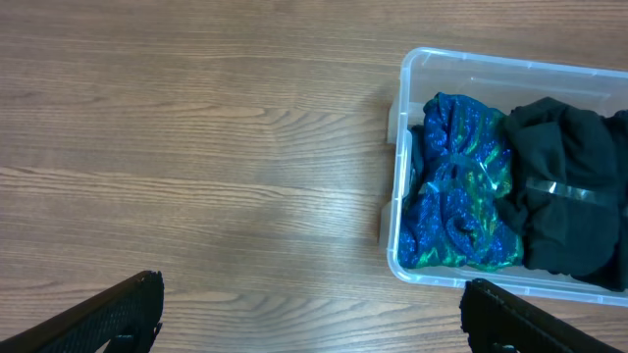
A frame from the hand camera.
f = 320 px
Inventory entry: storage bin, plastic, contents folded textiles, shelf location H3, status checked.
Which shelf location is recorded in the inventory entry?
Shelf location H3
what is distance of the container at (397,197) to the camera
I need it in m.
0.358 m from the camera.
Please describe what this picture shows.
The picture shows a pale plastic bin holding dark, bundled fabric items, one with a blue and green pattern, on a wood-grain surface, with the tips of a black gripper visible at the lower edge.
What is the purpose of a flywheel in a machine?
A flywheel stores rotational energy and helps to keep the speed of a machine steady.
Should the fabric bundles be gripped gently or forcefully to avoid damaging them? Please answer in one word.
Gently
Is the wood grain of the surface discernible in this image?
Yes, the image is sharp enough for the wood grain to be clearly discernible.
